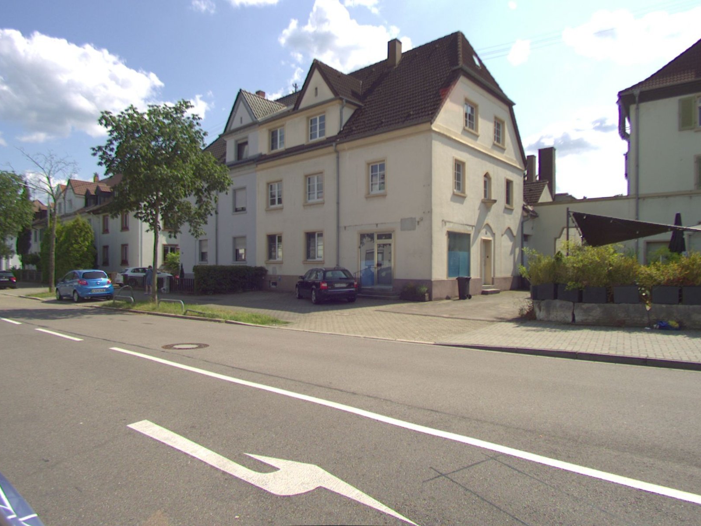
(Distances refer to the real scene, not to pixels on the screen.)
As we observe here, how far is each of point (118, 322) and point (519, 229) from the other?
21225 millimetres

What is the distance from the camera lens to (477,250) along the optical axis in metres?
21.2

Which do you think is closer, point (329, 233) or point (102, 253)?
point (329, 233)

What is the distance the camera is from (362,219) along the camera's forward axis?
67.2 feet

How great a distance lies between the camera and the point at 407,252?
61.9ft

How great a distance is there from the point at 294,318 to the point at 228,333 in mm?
3099

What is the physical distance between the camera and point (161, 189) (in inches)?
595

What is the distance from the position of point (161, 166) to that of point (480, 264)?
14921 mm

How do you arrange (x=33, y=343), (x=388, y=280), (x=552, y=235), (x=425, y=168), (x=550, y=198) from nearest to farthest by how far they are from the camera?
1. (x=33, y=343)
2. (x=425, y=168)
3. (x=388, y=280)
4. (x=552, y=235)
5. (x=550, y=198)

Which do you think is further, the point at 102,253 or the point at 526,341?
the point at 102,253

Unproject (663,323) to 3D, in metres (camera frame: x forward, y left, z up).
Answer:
(10.18, -7.15, -1.34)

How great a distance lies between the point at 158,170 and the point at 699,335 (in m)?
16.0

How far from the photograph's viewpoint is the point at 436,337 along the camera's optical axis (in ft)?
32.6

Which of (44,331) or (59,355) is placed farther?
(44,331)

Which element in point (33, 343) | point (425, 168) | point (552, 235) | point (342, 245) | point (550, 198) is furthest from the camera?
point (550, 198)

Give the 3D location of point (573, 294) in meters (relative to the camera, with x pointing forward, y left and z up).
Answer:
(11.48, -5.77, -0.79)

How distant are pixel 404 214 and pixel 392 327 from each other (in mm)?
8256

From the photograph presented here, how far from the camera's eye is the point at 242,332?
10721 millimetres

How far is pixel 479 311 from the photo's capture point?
14.8 meters

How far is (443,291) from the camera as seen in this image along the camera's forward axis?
61.3ft

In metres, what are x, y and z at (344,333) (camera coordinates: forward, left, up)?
(10.74, 0.15, -1.67)

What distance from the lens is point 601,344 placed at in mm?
8465

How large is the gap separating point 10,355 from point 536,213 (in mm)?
26526
